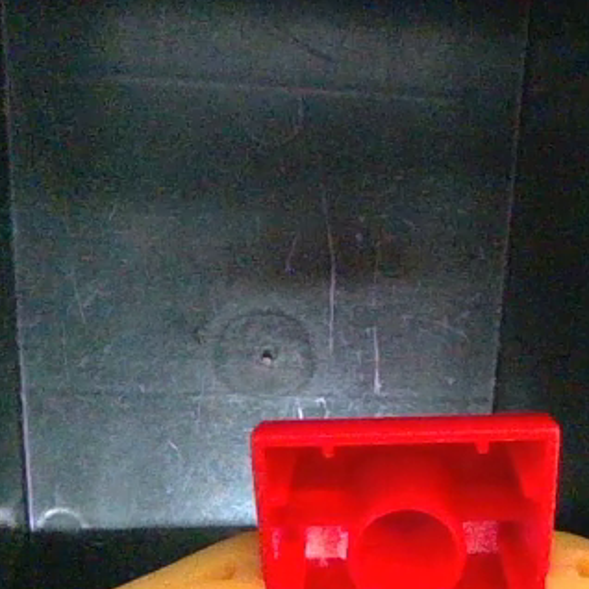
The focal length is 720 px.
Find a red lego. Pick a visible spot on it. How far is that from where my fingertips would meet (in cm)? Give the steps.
Where the fingertips would meet: at (405, 570), depth ≈ 9.4 cm
Red lego: at (408, 526), depth ≈ 7.6 cm
Ahead = object depth − fingertip depth = 7.6 − 9.4 = -1.8 cm
Right of the fingertips ≈ 0.0 cm
Down from the fingertips ≈ -1.1 cm
Total distance = √(ahead² + right² + down²) = √((-1.8)² + 0.0² + (-1.1)²) = 2.1 cm
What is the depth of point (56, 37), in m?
0.131
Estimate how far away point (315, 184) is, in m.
0.142
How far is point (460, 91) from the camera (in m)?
0.141
